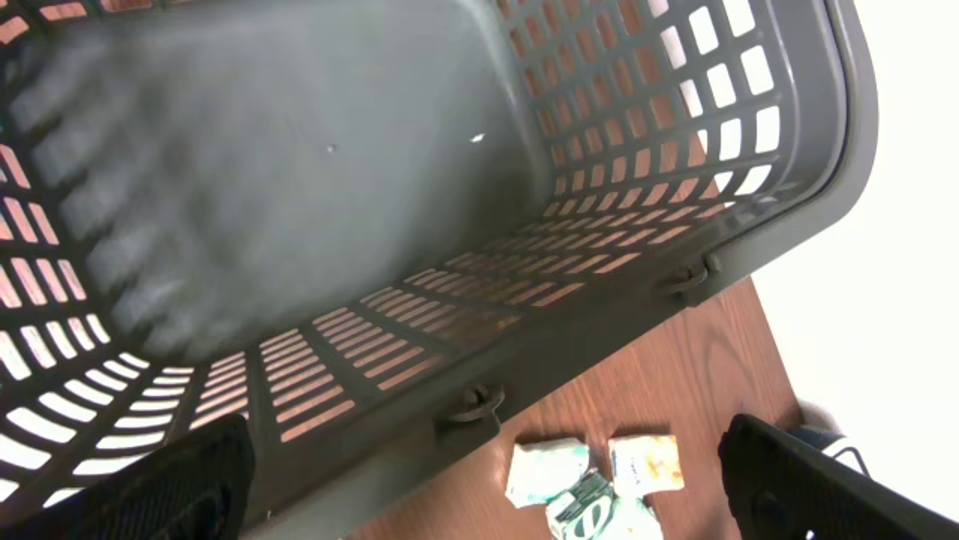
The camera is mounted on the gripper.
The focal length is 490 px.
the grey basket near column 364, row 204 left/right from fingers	left 9.5cm
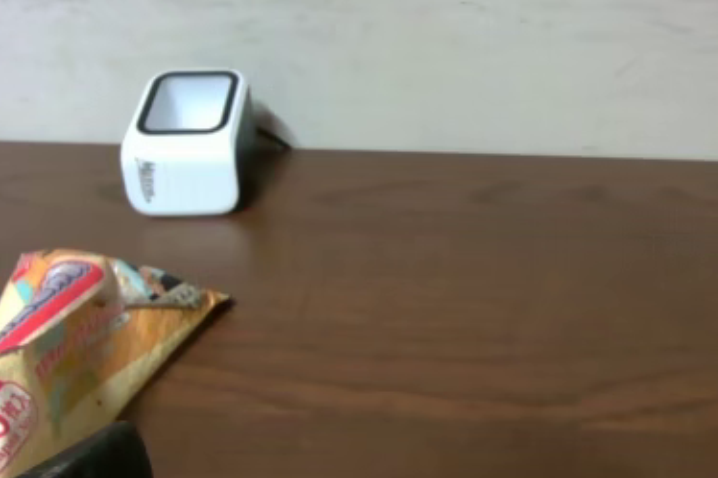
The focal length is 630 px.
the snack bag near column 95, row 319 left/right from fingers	left 17.9cm
